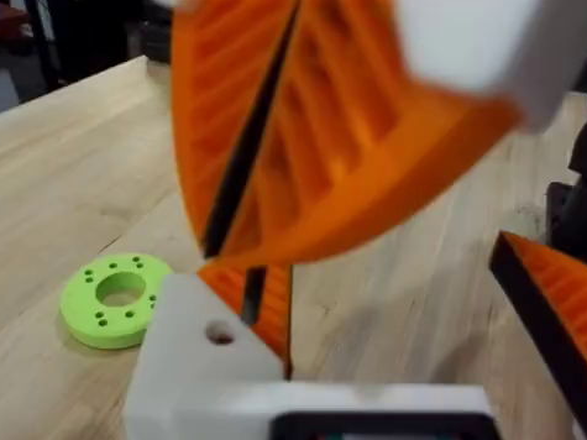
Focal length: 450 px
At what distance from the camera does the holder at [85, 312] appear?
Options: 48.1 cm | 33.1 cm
33.1 cm
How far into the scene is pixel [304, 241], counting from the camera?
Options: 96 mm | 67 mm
96 mm
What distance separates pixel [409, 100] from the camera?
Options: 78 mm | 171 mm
78 mm
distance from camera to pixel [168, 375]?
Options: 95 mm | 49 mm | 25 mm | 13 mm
95 mm
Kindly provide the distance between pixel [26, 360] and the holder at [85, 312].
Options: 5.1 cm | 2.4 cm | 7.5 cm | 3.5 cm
5.1 cm
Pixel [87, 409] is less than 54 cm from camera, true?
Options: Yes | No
Yes
